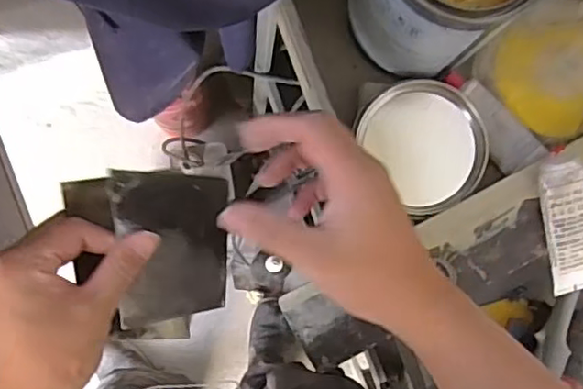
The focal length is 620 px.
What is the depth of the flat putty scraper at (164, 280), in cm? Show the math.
Endpoints: (62, 195), (229, 195)
Physical size ≈ 10.8 cm
Apparent size = 229 - 62 = 167 px
Depth = focal length · physical size / apparent size = 620 · 10.8 / 167 = 40.1 cm
